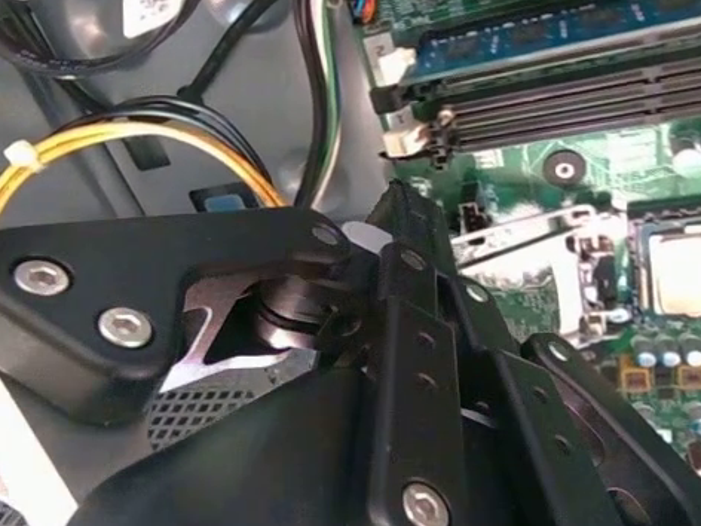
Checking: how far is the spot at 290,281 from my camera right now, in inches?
~4.4 inches.

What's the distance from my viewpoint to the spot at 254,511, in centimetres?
~6.3 centimetres.

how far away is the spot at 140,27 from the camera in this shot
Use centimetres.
~8.9 centimetres.

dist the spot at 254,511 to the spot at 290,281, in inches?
~2.1 inches.

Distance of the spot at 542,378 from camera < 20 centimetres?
Yes.

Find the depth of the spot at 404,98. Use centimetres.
~15.0 centimetres.

